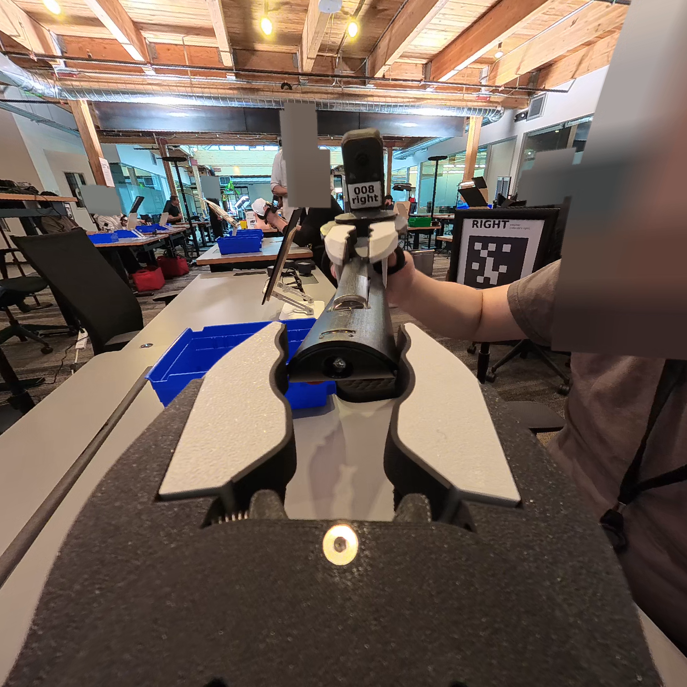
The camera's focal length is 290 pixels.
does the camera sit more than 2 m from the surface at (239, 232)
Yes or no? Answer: Yes
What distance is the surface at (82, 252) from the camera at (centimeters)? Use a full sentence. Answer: The surface at (82, 252) is at a depth of 124.5 cm.
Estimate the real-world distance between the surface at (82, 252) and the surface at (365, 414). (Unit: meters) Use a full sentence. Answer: The distance of the surface at (82, 252) from the surface at (365, 414) is about 1.475 m.
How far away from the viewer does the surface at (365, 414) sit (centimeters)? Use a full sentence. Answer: From where the picture was taken, the surface at (365, 414) is about 50.9 cm away.
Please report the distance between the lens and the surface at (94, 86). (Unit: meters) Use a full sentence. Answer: The surface at (94, 86) sits 4.174 m from the camera.
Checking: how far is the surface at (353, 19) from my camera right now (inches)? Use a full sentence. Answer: The distance from the camera to the surface at (353, 19) is 149.9 in.
